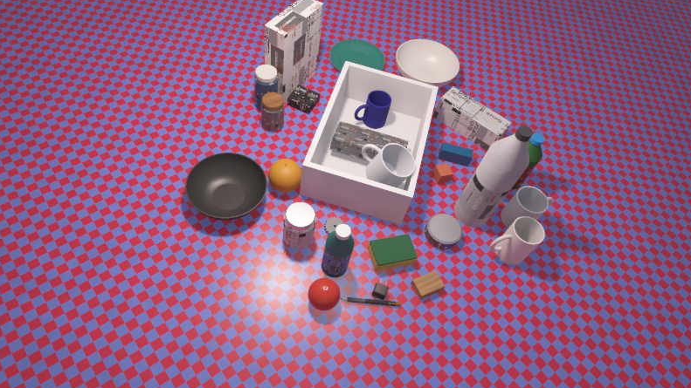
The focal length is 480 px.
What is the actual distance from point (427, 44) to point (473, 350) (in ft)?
3.059

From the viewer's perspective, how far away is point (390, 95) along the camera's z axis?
133.6cm

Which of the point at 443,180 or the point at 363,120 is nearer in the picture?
the point at 443,180

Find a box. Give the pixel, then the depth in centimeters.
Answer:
[471, 119], 130.8 centimeters

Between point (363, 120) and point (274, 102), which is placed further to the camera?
point (363, 120)

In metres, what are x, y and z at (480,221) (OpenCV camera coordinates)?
(0.330, 0.066, 1.170)

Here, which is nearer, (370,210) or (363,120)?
(370,210)

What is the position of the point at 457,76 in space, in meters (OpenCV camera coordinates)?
(0.350, -0.370, 1.506)

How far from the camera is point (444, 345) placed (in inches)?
39.89

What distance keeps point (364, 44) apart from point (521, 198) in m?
0.685

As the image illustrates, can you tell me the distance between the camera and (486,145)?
1.331m

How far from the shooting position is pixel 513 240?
1.086 metres

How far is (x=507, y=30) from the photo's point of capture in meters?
1.675

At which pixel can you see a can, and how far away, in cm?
[443,231], 113.3 cm

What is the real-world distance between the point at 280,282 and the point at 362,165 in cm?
39.1

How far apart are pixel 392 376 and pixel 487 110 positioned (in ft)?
2.515

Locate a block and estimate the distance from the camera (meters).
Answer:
(427,284), 1.064 meters

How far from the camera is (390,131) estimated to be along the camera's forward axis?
133.5 centimetres

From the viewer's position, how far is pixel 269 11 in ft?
5.135

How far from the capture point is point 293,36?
46.90 inches

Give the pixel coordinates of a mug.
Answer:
(529,201)
